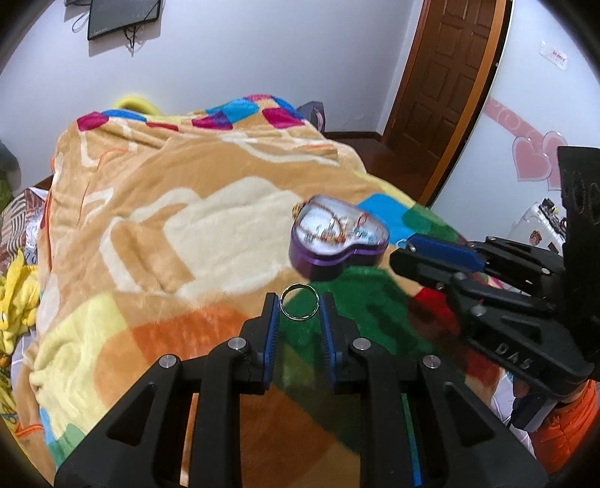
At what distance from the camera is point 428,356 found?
2.62 inches

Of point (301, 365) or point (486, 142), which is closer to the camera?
point (301, 365)

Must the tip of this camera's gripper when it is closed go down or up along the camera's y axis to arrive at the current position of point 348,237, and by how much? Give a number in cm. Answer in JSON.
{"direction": "up", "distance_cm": 4.0}

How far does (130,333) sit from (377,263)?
23.0cm

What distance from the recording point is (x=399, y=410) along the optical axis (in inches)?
1.83

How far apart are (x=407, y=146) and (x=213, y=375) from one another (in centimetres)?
218.8

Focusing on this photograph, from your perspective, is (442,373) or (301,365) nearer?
(442,373)

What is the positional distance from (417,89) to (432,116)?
0.917ft

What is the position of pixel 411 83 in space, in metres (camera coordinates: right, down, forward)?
(0.956, -1.369, 1.469)

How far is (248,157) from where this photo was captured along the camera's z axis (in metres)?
0.32

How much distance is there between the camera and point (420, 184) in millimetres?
1618

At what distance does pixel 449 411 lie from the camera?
1.65 inches

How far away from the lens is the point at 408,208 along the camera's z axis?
1.085 feet

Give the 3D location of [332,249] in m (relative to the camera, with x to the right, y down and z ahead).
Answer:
(0.028, 0.006, 0.204)

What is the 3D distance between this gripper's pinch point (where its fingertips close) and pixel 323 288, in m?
0.08

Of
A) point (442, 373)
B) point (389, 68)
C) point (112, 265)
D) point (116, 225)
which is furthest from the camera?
point (389, 68)

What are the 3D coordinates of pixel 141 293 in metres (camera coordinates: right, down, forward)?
(-0.123, 0.040, 0.146)

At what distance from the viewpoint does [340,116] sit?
1703 millimetres

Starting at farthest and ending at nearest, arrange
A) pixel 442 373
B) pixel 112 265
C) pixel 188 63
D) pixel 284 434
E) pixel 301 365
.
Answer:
pixel 188 63 → pixel 112 265 → pixel 301 365 → pixel 284 434 → pixel 442 373

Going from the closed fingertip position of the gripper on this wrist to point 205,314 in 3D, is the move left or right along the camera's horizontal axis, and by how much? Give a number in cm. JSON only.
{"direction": "left", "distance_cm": 7.5}

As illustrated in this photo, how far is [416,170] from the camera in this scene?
1.78 m

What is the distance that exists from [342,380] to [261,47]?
153.5cm

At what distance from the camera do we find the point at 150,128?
42.1cm

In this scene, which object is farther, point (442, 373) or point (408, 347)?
point (408, 347)

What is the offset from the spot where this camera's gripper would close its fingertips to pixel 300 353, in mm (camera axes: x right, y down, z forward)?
(0, 50, 31)

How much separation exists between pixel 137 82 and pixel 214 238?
4.178 feet

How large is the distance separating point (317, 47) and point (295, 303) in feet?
5.40
